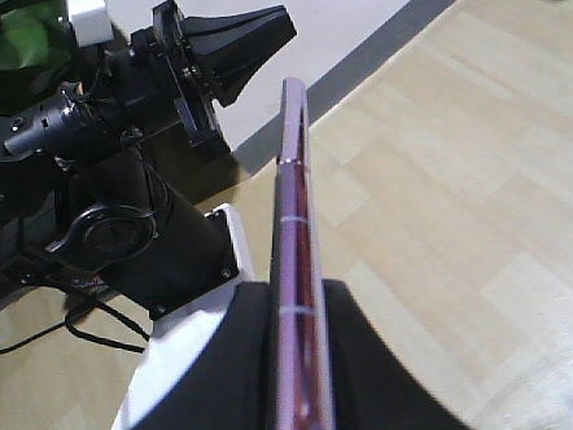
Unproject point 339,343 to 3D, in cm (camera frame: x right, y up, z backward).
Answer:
(0.8, -1.8, -9.4)

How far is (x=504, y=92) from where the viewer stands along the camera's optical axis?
1.514 metres

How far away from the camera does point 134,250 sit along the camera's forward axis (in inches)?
19.43

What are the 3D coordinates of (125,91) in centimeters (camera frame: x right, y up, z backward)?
(-10.4, 8.0, -41.2)

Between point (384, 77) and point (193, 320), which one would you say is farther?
point (384, 77)

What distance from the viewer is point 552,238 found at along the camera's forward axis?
1279mm

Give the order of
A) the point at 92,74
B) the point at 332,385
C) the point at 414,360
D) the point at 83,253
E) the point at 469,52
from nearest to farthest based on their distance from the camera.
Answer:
the point at 332,385 → the point at 92,74 → the point at 83,253 → the point at 414,360 → the point at 469,52

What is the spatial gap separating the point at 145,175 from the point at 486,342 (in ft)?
3.007

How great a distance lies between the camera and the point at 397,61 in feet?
5.673

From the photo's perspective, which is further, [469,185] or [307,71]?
[307,71]

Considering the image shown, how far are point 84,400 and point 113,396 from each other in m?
0.082

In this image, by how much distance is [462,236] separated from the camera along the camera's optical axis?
1369 millimetres

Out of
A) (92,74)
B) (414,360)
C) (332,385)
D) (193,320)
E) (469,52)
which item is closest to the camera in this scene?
(332,385)

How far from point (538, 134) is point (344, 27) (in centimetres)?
55.0

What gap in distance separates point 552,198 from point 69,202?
1112 millimetres

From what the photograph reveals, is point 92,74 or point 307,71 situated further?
point 307,71

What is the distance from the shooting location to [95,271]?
1.658 feet

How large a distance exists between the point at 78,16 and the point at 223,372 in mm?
343

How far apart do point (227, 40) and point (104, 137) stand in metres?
0.104

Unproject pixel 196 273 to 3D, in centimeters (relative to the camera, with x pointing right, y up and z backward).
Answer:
(-7.9, -5.2, -57.2)

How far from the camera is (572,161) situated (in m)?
1.348

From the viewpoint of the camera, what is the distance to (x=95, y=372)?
1611 millimetres

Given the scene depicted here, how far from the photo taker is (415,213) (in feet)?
4.747
